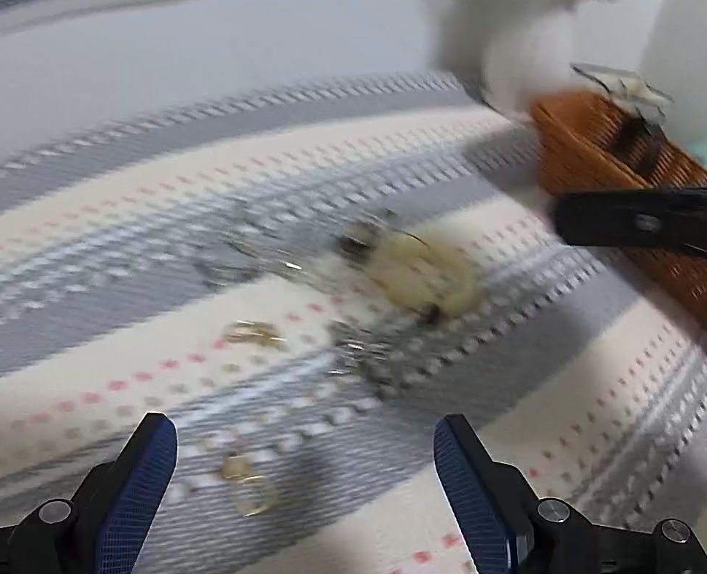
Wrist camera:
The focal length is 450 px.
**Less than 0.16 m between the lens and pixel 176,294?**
No

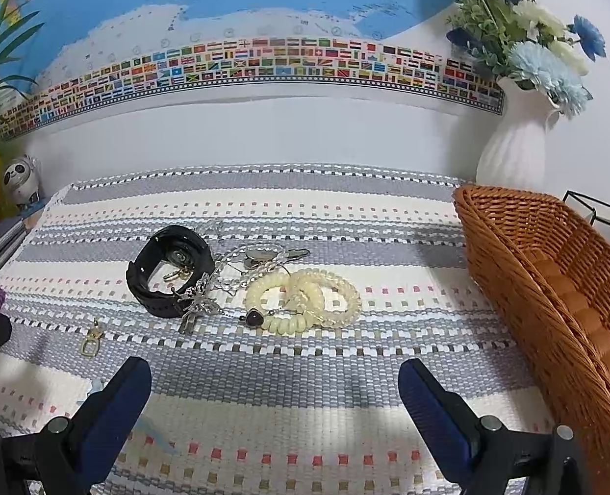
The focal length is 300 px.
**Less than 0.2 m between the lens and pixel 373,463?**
Yes

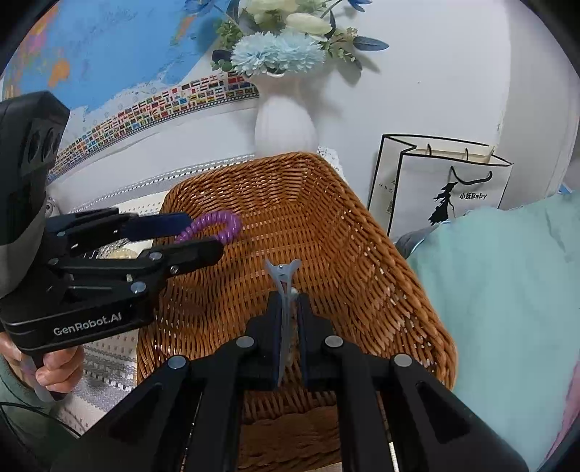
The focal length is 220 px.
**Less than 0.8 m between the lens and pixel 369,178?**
Yes

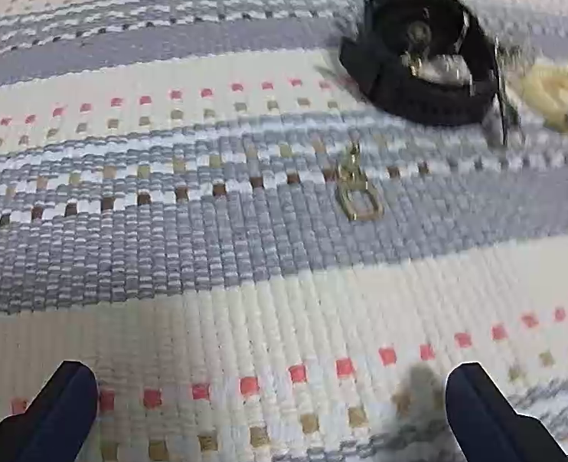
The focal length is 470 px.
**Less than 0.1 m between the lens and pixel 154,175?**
No

